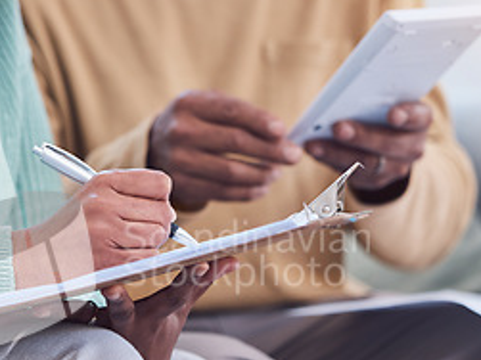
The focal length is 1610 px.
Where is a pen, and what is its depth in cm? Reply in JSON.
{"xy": [85, 175], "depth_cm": 107.2}
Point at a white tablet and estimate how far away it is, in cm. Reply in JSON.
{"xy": [393, 66], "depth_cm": 135.4}
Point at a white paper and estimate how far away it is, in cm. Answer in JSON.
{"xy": [79, 282], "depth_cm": 95.5}
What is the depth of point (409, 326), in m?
1.440
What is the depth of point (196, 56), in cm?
175.7
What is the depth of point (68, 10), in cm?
170.8
